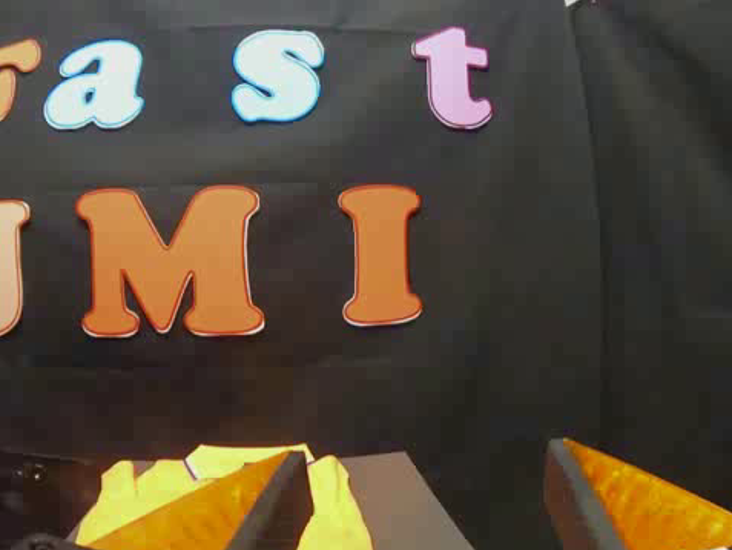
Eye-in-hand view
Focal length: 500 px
Q: Which one's nearer, the surface at [106, 375] or the surface at [605, 128]? Answer in a sentence.
A: Pretty sure it's the surface at [106, 375].
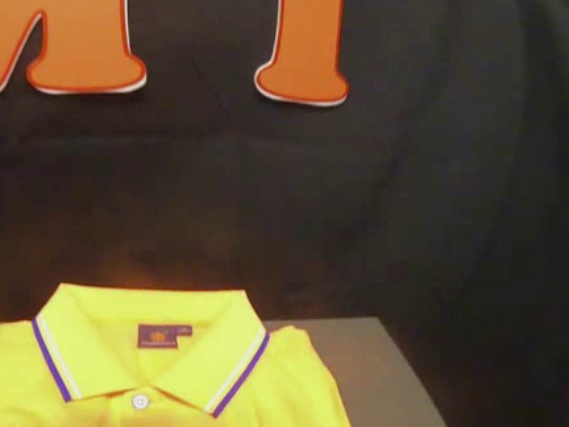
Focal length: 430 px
Q: Which one's nearer, the surface at [285, 195] or the surface at [437, 219]? Answer in a sentence.
A: Pretty sure it's the surface at [285, 195].
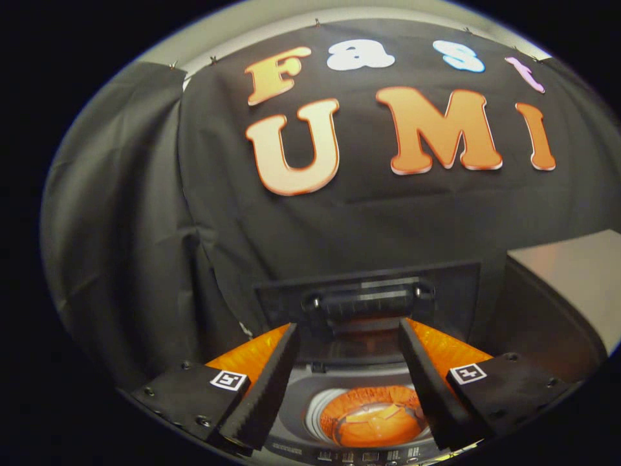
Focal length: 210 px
Q: Which one's nearer, the surface at [255, 159] or the surface at [480, 241]? Answer in a sentence.
A: Pretty sure it's the surface at [480, 241].
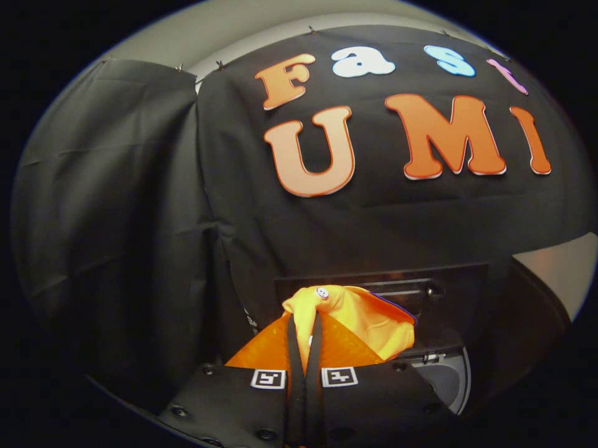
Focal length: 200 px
Q: Which one's nearer, the surface at [365, 123] or the surface at [246, 254]? Answer in a sentence.
A: Pretty sure it's the surface at [365, 123].
